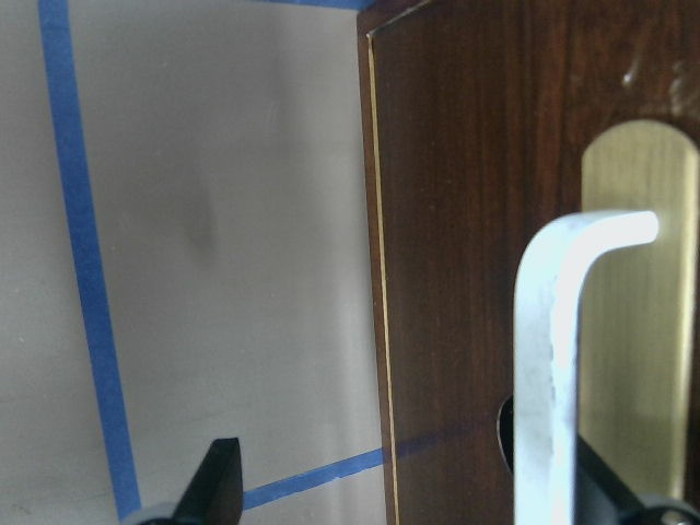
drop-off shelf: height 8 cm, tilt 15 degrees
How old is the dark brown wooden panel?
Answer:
I can't tell its age from the photo.
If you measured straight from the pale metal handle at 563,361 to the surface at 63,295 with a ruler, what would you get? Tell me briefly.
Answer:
Close to 19.1 cm.
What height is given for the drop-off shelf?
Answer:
8 cm
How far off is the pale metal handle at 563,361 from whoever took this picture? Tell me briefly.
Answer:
Around 11.1 cm.
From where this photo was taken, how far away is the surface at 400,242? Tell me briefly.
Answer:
Depth: 23.6 cm.
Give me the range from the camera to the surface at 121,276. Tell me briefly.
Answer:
I'd estimate 21.6 cm.
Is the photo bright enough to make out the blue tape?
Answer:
Yes, there is enough light to see the blue tape clearly.
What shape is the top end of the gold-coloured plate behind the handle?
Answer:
Rounded
